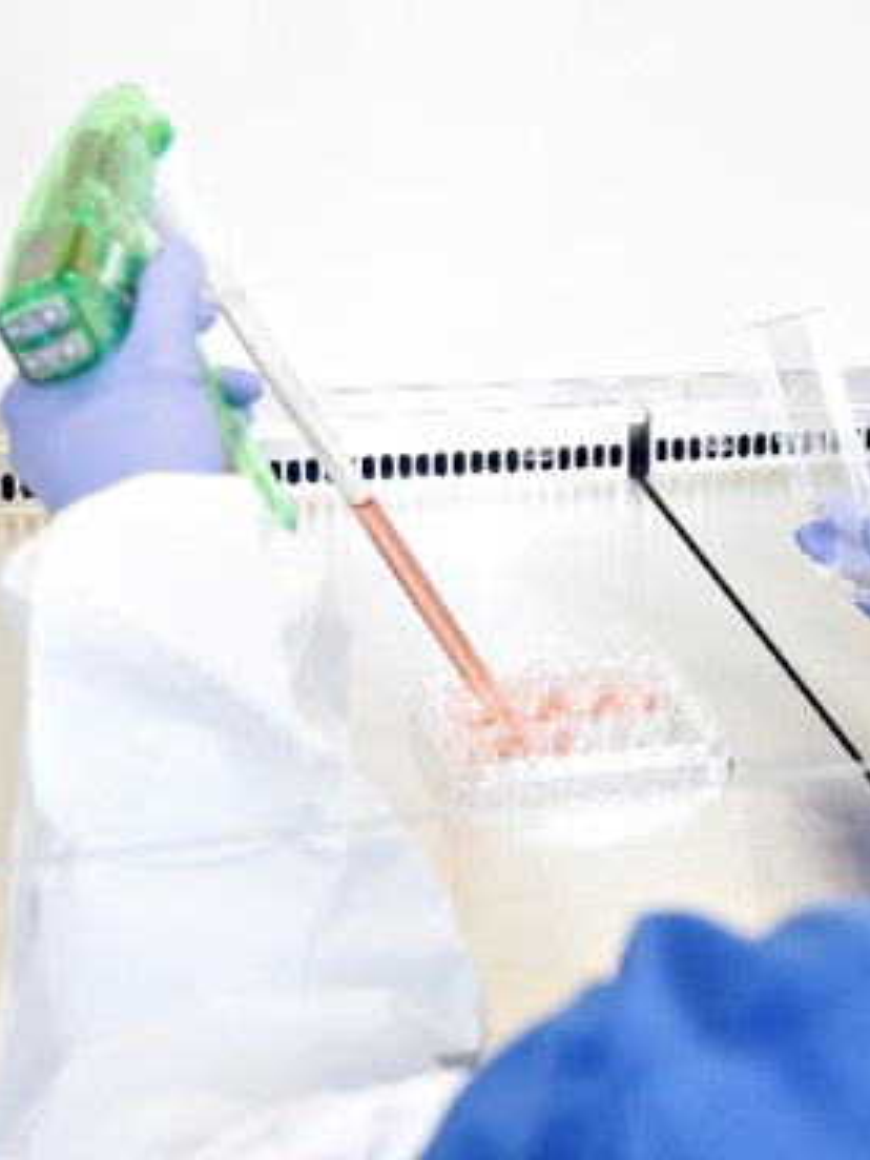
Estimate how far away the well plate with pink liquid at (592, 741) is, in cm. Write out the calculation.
Endpoints: (420, 742), (707, 719)
Physical span ≈ 18.5 cm
Span in pixels = sqrt((707 - 420)^2 + (742 - 719)^2) = 288 px
Focal length ≈ 1860 px
Distance = focal length * physical span / span in pixels = 1860 * 18.5 / 288 = 119.5 cm
